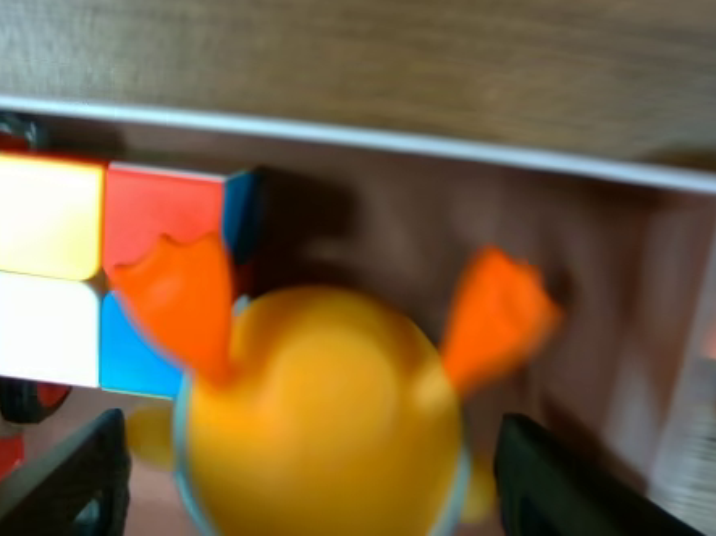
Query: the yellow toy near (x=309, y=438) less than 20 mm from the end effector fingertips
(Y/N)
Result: Y
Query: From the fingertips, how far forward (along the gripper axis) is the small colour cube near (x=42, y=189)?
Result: 29 mm
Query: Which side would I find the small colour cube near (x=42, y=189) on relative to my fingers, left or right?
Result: left
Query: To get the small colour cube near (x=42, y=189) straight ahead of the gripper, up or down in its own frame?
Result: up
